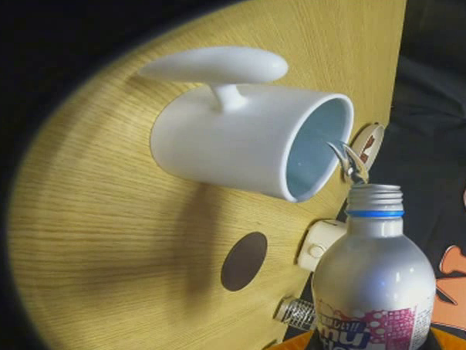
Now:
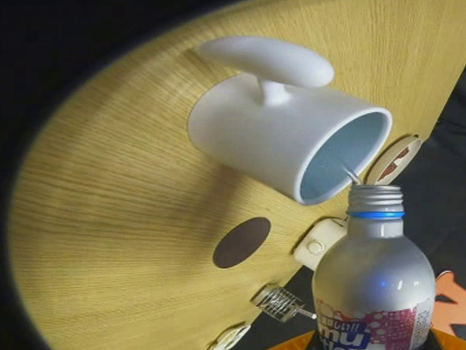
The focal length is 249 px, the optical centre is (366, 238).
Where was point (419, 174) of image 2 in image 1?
[392, 159]
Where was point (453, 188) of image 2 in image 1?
[429, 166]
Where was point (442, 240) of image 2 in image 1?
[437, 216]
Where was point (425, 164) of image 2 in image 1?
[394, 148]
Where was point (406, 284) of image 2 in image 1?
moved
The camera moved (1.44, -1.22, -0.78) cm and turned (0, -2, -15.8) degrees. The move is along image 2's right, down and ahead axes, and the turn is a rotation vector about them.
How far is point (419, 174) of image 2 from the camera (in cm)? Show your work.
Same point in image 1: (392, 159)
Lens distortion: too large to triangulate
Depth ≈ 73.6 cm
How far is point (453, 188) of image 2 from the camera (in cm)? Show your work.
Same point in image 1: (429, 166)
Lens distortion: too large to triangulate
Depth ≈ 73.0 cm
